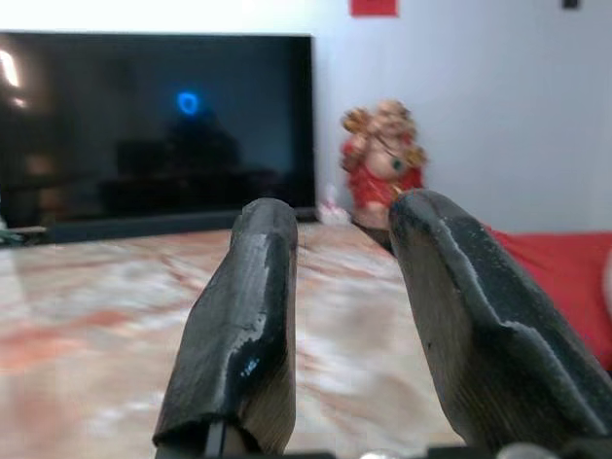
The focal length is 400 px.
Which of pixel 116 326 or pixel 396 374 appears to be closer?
pixel 396 374

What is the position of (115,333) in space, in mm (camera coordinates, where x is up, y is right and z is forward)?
(-116, -214, 438)

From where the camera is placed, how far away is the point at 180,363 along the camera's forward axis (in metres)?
0.065

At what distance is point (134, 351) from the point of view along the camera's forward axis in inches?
15.69

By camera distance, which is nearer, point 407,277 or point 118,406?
point 407,277

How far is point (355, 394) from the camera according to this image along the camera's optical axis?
317 millimetres

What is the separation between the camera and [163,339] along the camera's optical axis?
418 mm

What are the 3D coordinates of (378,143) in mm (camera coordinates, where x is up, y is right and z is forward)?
(307, 260, 1404)

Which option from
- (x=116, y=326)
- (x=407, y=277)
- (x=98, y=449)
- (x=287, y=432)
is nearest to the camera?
(x=287, y=432)

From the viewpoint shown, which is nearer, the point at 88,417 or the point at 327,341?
the point at 88,417

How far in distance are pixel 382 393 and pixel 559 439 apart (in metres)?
0.278

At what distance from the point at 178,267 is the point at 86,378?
29.9 centimetres

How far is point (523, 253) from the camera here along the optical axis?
865 millimetres

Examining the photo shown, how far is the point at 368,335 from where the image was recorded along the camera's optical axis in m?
0.403

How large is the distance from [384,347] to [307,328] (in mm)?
87

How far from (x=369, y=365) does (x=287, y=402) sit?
307 millimetres

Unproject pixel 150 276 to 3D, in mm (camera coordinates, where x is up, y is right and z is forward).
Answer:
(-74, -242, 610)

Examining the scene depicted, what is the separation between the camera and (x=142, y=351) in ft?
1.305

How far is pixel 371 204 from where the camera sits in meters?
1.425

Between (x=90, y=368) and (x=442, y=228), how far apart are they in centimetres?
40.2

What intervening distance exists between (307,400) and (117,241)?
698 mm

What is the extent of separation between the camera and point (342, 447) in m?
0.266

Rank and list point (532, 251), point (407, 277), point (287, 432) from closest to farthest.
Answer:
1. point (287, 432)
2. point (407, 277)
3. point (532, 251)
